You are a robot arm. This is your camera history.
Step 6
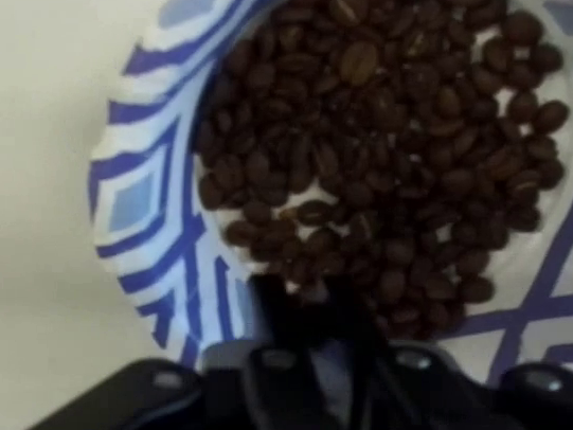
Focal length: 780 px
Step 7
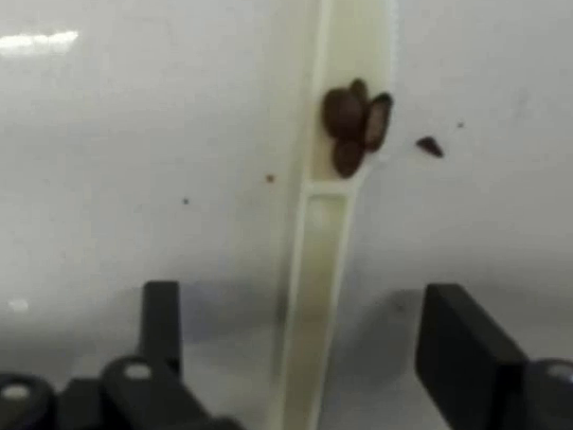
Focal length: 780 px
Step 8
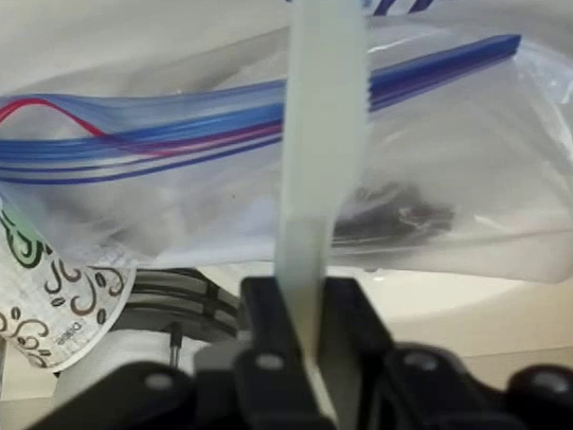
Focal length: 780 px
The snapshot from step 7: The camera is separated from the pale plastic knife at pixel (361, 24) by 156 millimeters.
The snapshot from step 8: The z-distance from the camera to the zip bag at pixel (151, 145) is 278 millimeters.
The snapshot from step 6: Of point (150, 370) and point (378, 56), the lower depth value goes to point (150, 370).
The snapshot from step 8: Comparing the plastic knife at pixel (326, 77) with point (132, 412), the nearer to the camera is point (132, 412).
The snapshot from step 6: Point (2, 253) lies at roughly 220 millimeters from the camera.
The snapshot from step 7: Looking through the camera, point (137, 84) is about 152 millimeters away.
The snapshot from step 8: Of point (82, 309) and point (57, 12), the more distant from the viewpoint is point (82, 309).
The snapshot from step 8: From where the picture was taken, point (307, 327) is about 168 millimeters away.
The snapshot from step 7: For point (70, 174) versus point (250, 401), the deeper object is point (250, 401).
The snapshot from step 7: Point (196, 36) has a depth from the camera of 151 millimeters.
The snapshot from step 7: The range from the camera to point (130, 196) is 161 millimeters.
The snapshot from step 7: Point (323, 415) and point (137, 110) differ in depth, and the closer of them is point (137, 110).
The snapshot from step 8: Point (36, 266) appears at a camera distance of 373 millimeters.
